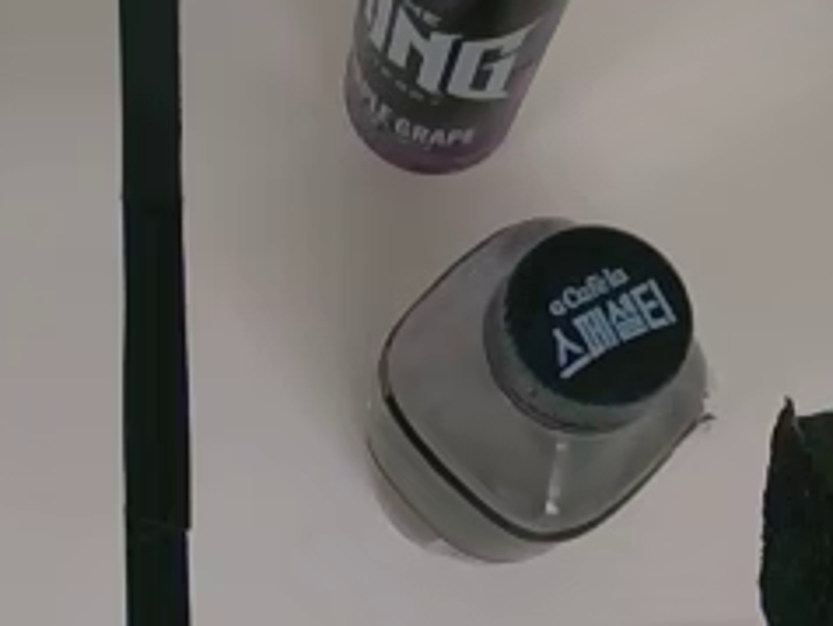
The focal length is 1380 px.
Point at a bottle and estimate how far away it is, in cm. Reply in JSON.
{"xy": [544, 368], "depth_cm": 26.9}
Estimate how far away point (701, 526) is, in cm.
43.3
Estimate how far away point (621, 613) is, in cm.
42.3
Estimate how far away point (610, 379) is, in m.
0.270
